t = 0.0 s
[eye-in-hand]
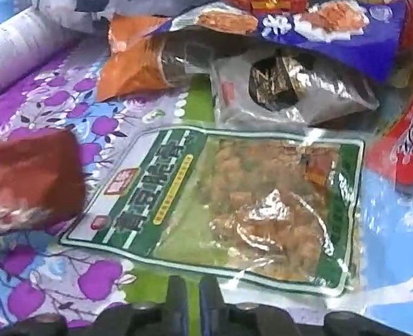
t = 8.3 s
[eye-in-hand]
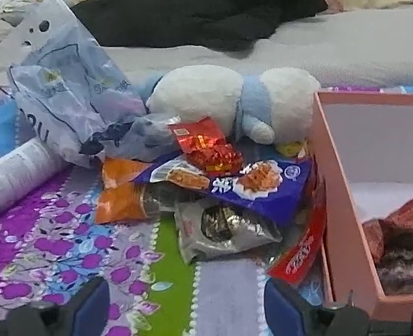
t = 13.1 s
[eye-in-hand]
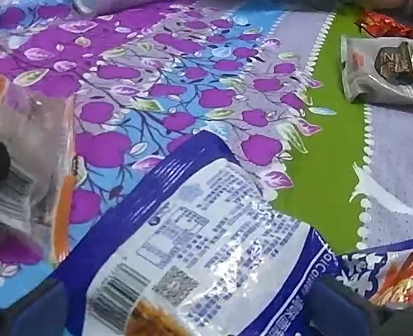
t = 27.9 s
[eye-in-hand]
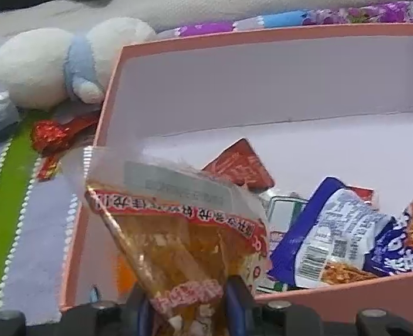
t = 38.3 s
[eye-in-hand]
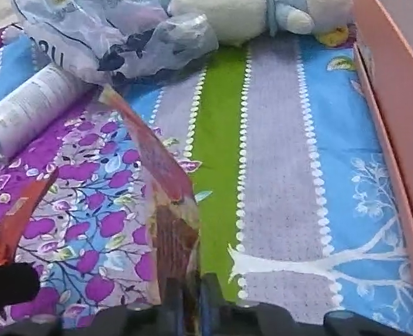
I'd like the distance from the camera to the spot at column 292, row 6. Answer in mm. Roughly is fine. 452
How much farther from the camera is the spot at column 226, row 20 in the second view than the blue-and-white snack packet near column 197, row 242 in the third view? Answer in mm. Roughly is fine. 723
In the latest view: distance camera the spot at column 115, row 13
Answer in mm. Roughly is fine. 522
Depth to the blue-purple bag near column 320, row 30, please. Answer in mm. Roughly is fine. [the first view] 253
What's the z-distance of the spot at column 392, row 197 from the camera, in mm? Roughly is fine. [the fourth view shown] 390
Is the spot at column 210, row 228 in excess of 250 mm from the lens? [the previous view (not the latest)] No.
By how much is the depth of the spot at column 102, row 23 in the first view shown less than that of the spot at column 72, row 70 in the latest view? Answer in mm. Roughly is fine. 106
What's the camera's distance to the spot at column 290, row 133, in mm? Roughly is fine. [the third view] 243
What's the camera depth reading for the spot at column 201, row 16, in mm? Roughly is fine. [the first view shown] 295
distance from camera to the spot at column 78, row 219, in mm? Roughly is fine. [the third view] 180
